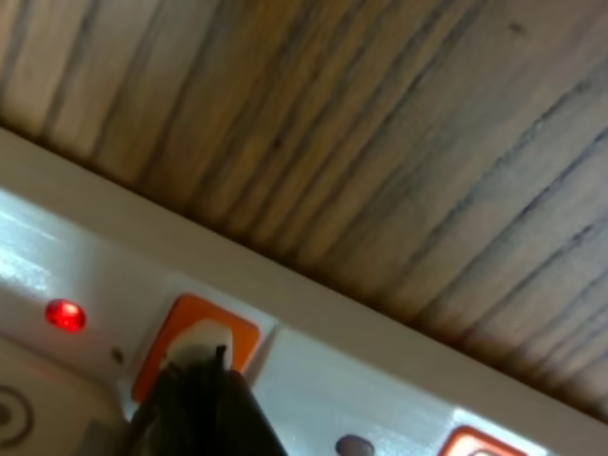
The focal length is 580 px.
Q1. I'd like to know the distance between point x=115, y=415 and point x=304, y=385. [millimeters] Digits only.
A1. 32

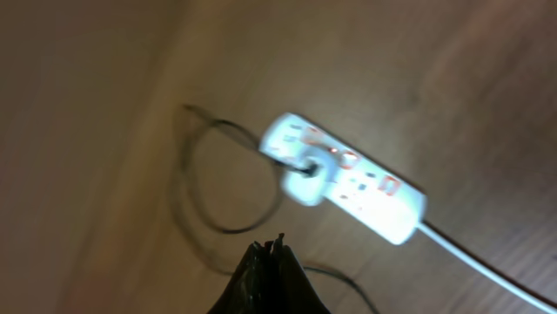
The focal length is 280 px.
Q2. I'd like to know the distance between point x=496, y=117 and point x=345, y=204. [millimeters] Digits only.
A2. 187

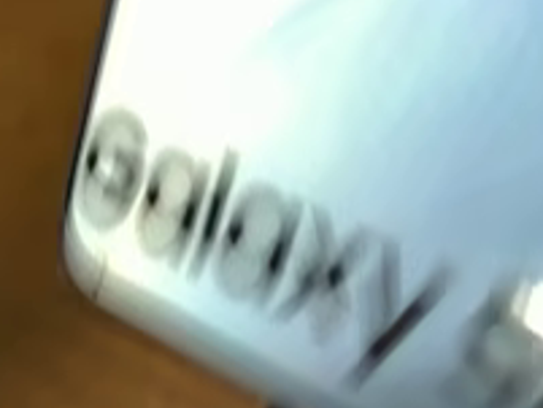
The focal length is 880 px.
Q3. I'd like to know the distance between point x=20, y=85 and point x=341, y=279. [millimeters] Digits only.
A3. 372

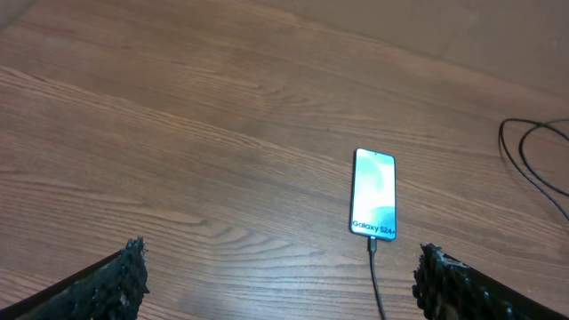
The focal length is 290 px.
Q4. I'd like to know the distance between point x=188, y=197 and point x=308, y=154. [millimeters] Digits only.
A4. 210

